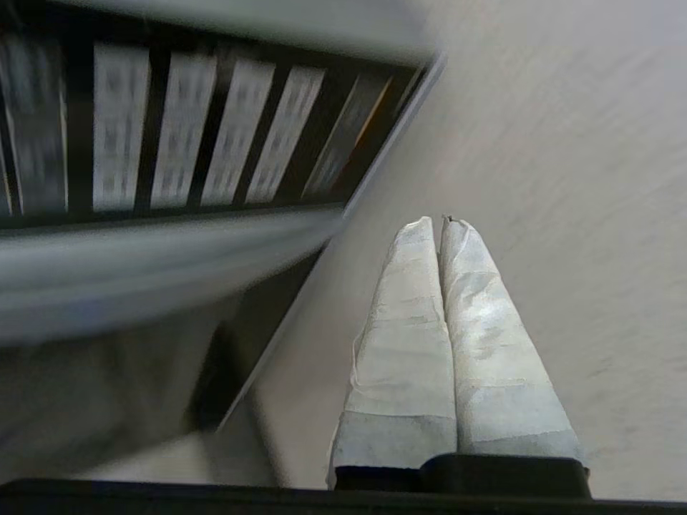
Seen from the camera, the spot at pixel <105, 228> lies at a depth of 19.0 centimeters.
Seen from the camera, the spot at pixel <44, 62> lies at a depth of 12.8 centimeters.
A straight line from the spot at pixel <230, 254> to the spot at pixel <129, 244> would be 4.6 centimeters long.
The spot at pixel <240, 138> appears at a camera distance of 19.1 centimeters.
The spot at pixel <83, 237> is at a depth of 18.6 centimeters.
Comparing the spot at pixel <129, 244> and the spot at pixel <230, 254>, the more distant object is the spot at pixel <230, 254>.
